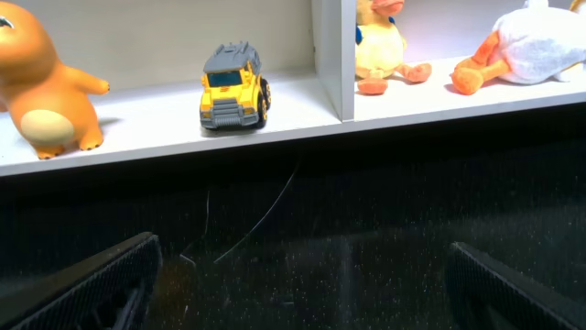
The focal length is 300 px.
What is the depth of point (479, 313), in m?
0.080
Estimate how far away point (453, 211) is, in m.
0.305
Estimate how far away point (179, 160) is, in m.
0.442
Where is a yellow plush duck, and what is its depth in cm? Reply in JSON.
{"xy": [381, 45], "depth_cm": 34.0}
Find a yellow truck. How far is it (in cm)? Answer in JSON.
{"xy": [234, 104], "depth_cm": 27.7}
